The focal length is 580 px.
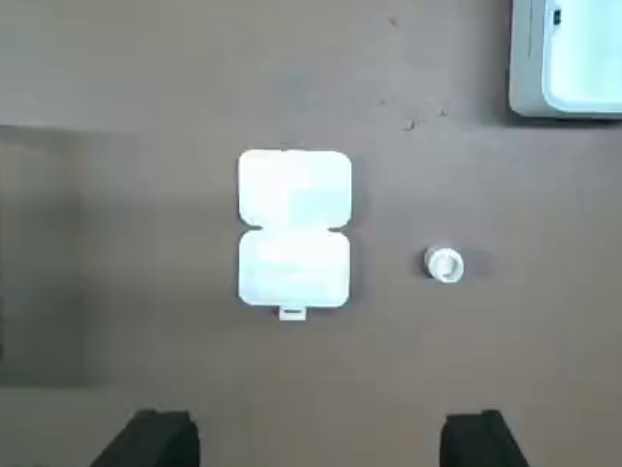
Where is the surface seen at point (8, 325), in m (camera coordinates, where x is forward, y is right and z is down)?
(0.622, -0.313, 0.096)

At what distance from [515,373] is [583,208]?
7.44 inches

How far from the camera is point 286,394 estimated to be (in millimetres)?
619

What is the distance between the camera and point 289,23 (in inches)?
22.36

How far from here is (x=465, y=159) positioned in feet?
1.893

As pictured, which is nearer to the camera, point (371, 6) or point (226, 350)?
point (371, 6)

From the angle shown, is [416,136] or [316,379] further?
[316,379]

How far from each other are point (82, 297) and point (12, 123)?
0.607 ft

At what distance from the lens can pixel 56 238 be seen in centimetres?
60.7

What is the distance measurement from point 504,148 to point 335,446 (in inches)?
14.30

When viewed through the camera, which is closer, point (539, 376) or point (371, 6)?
point (371, 6)

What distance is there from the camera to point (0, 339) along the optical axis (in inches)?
24.58

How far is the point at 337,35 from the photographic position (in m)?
0.567

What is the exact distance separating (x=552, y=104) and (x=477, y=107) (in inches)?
4.89

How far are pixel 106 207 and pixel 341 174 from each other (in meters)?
0.240

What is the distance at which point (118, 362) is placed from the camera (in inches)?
24.51

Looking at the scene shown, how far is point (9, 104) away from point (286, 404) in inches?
16.20

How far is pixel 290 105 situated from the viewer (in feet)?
1.899

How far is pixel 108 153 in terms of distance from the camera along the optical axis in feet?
1.947

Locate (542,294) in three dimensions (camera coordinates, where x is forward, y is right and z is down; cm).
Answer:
(59.1, 24.4, 6.4)

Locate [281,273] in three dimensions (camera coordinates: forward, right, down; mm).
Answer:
(586, -28, 40)
